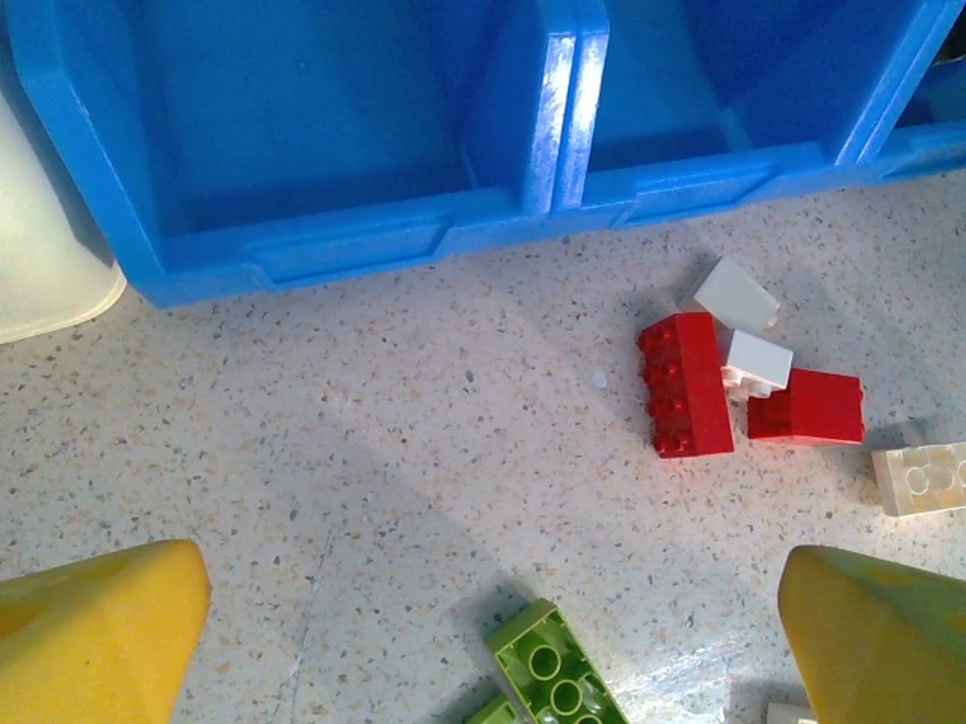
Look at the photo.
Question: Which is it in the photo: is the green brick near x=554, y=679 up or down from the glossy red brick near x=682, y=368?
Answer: down

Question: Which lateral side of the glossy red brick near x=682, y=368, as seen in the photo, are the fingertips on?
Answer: left

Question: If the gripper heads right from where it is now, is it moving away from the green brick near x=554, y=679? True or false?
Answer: false

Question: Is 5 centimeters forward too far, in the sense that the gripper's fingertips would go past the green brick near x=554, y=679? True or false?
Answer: false

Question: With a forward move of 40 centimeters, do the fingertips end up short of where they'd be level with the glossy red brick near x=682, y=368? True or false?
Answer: false

